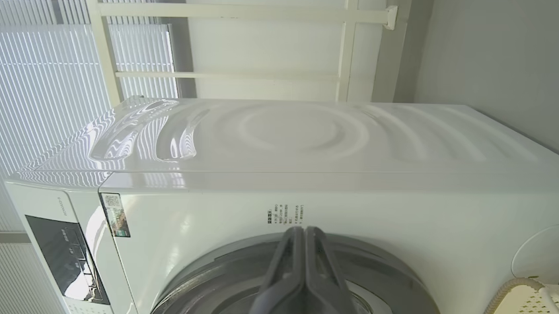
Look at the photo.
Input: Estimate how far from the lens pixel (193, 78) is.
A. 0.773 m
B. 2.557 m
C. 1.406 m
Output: C.
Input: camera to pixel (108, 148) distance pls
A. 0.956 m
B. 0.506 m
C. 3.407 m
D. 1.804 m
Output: B.
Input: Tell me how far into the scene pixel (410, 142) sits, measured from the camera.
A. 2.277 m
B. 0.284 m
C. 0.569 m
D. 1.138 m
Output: C.
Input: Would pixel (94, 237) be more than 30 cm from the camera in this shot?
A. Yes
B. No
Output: A.
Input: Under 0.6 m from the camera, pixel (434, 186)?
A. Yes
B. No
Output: A.
